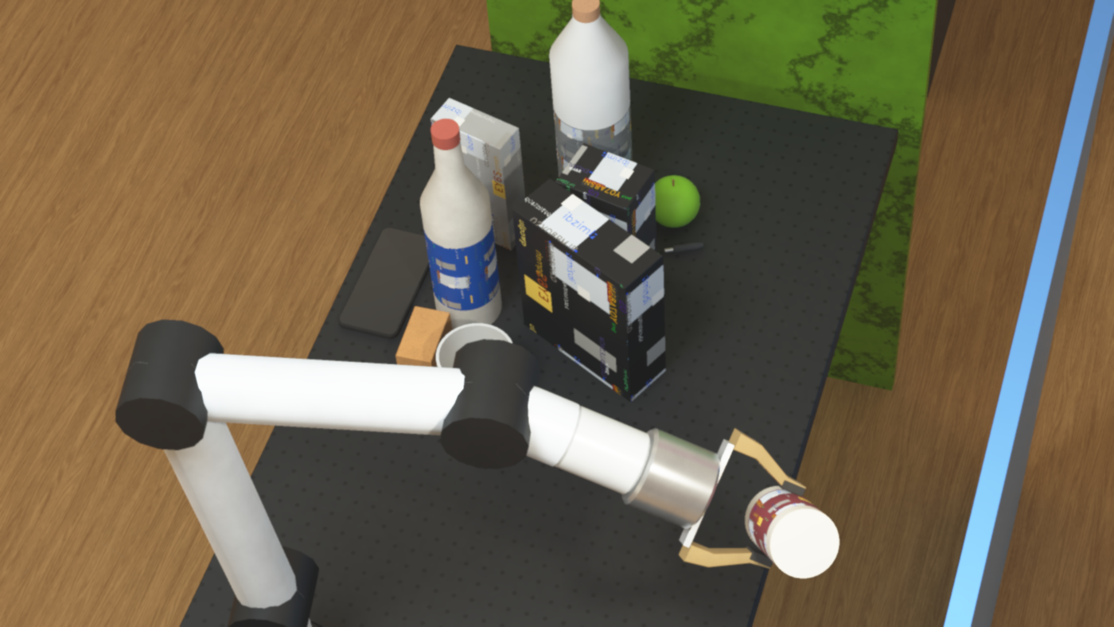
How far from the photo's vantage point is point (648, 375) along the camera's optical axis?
2.471 m

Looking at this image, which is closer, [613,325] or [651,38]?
[613,325]

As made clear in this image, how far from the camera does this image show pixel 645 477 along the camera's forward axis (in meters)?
1.893

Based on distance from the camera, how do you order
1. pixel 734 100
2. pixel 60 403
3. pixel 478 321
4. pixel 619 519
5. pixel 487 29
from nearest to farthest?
1. pixel 619 519
2. pixel 478 321
3. pixel 734 100
4. pixel 60 403
5. pixel 487 29

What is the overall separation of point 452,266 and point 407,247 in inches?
7.00

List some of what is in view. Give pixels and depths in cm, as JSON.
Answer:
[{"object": "bottle", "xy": [459, 234], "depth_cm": 241.0}, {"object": "plug", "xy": [684, 247], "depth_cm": 259.6}]

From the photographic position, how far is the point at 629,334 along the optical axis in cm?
237.9

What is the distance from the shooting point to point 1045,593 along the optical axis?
10.238 feet

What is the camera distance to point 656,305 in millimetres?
2390

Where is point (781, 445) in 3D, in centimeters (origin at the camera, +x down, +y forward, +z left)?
(14.4, 242.7, -24.5)

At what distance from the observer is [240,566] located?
6.765 feet

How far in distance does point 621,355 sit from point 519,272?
154 mm

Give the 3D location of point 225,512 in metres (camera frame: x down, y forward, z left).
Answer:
(0.179, 1.994, 0.297)

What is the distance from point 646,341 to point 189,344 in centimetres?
68.0

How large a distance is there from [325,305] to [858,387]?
844 millimetres

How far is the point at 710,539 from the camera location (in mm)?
2358

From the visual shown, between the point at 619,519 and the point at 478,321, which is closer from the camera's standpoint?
the point at 619,519

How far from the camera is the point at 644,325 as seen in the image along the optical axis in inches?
94.20
